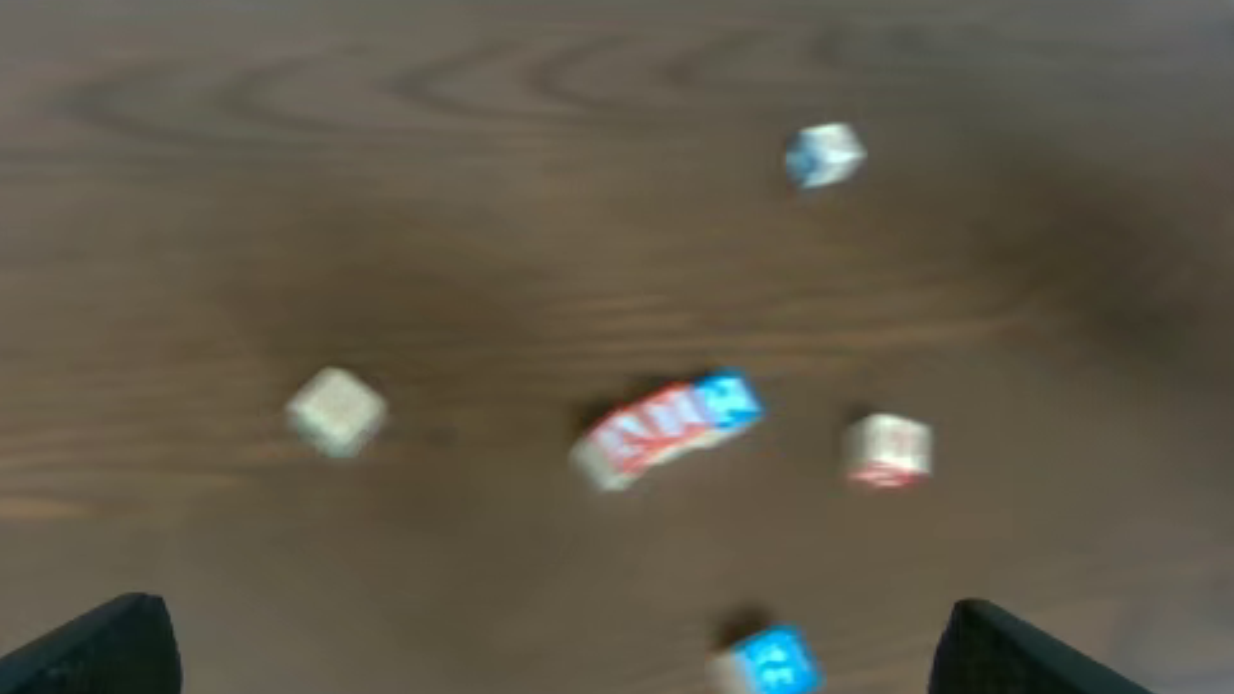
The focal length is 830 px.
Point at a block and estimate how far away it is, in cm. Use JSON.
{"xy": [828, 151], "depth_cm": 56.3}
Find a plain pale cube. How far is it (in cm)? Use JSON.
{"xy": [334, 408], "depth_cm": 40.8}
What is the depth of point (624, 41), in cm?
61.3
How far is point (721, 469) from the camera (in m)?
0.47
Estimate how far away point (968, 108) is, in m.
0.66
